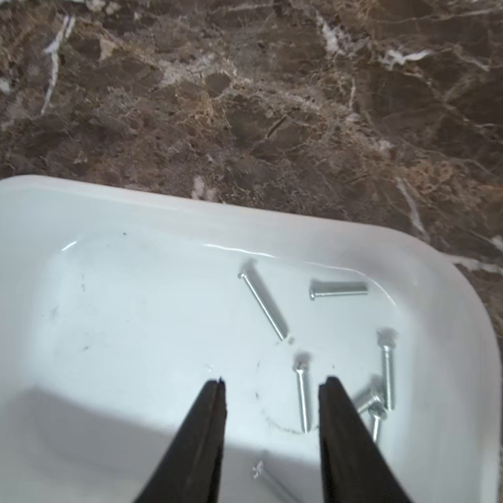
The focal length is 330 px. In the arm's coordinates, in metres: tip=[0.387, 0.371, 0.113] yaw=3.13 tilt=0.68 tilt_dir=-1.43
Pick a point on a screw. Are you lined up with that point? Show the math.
Screw: pixel (247, 273)
Going straight down, the gripper lands at: (288, 343)
Offset right in the picture ≈ -0.024 m
Offset up in the picture ≈ 0.037 m
Picture right, in the arm's axes = (cos(yaw), sin(yaw)) = (cos(3.13), sin(3.13)) = (-1.000, 0.012)
Picture up, in the arm's axes = (-sin(yaw), cos(yaw)) = (-0.012, -1.000)
Move = offset right * picture right + offset up * picture up = -0.024 * (-1.000, 0.012) + 0.037 * (-0.012, -1.000) = (0.024, -0.037) m
Target = tip + move = (0.387, 0.371) + (0.024, -0.037) = (0.411, 0.334) m
Length of the move = sqrt(0.024^2 + (-0.037)^2) = 0.044 m
Lined up (within 0.02 m)? 0.044 >= 0.02, so no
